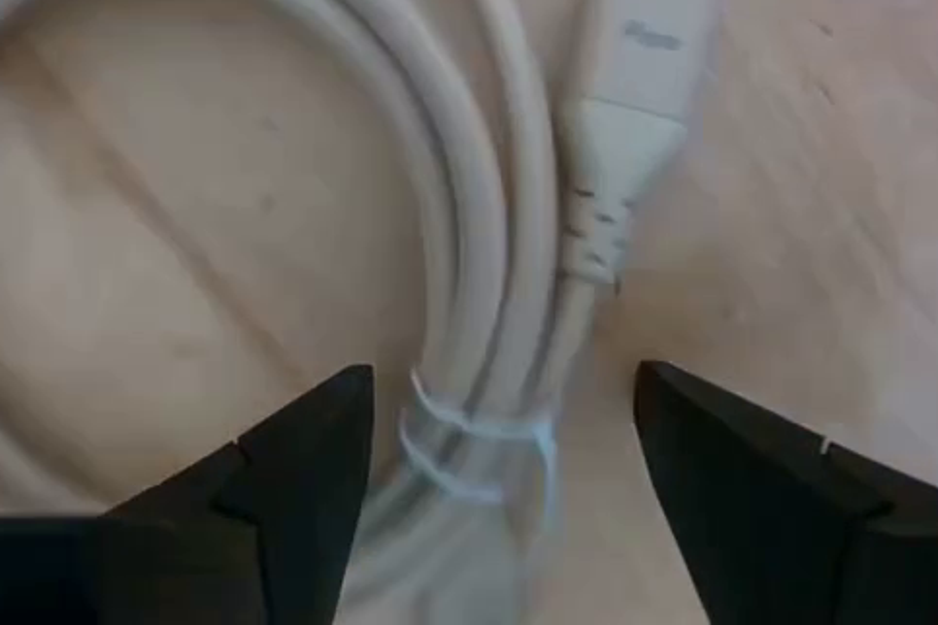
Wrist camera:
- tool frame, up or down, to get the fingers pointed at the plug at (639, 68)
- Move up.
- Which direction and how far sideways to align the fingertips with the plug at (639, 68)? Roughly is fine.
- Looks like 0.02 metres to the right.
